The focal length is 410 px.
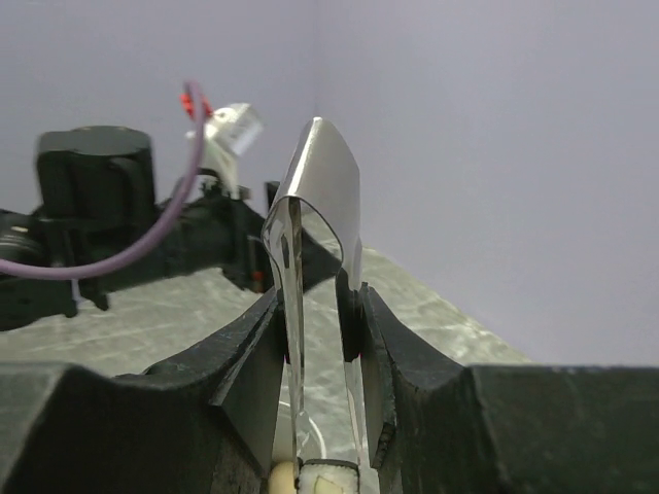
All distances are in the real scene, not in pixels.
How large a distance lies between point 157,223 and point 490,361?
50.2 cm

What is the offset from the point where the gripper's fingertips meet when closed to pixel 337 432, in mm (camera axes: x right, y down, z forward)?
(5, 212, 345)

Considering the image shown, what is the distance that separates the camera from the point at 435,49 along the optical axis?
0.565 metres

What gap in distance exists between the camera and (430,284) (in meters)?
0.722

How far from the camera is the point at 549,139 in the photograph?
486 mm

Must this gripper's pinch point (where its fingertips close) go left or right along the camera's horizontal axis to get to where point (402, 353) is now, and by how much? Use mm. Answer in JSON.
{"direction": "right", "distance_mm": 19}

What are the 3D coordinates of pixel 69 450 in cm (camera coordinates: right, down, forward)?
(-2.2, 1.7, 3.3)

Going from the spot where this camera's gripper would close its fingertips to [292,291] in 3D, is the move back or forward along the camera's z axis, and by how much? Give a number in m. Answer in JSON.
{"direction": "back", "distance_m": 0.031}

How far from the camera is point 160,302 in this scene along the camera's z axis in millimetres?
658

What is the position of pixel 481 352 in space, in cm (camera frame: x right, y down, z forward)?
(21.7, 16.2, 60.6)

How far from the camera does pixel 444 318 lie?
0.659 meters

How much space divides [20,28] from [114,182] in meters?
0.389

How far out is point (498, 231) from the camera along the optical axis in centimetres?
58.3

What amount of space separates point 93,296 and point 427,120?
50.7 cm

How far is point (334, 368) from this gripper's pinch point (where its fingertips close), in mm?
448

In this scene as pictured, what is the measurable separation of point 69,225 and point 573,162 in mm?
507

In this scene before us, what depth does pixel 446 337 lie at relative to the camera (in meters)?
0.628

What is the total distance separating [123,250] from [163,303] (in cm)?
40.2

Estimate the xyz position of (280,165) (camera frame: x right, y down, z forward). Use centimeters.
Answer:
(-11.6, -16.2, 82.8)

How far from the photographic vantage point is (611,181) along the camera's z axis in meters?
0.448

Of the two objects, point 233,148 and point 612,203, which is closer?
point 233,148

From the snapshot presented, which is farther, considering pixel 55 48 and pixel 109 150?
pixel 55 48

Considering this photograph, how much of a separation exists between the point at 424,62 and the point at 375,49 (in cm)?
10.4

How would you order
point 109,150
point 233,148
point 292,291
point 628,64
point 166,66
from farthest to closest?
point 166,66 > point 628,64 > point 233,148 > point 109,150 > point 292,291

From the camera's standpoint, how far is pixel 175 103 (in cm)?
63.3

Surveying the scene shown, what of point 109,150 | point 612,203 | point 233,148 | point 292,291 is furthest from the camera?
point 612,203
